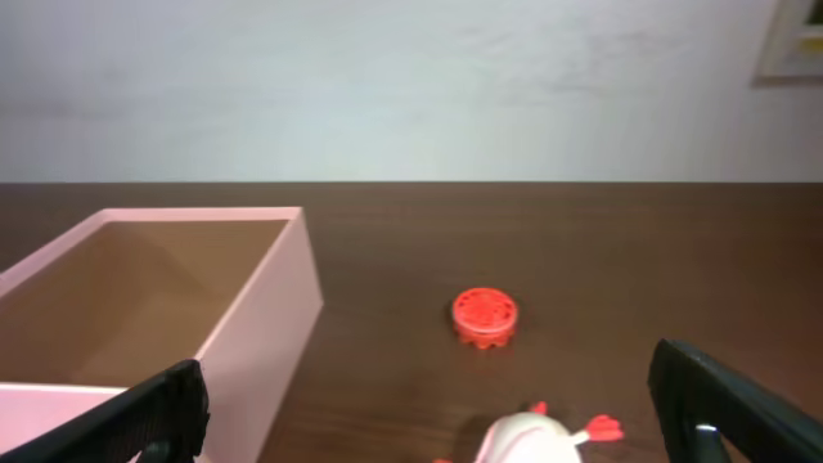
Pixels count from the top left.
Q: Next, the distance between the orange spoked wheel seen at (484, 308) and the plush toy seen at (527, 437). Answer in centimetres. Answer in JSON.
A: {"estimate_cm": 13.6}
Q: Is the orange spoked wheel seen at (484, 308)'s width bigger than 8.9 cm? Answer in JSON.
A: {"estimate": false}
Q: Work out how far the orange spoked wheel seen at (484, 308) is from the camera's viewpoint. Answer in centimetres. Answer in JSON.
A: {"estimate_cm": 34.7}
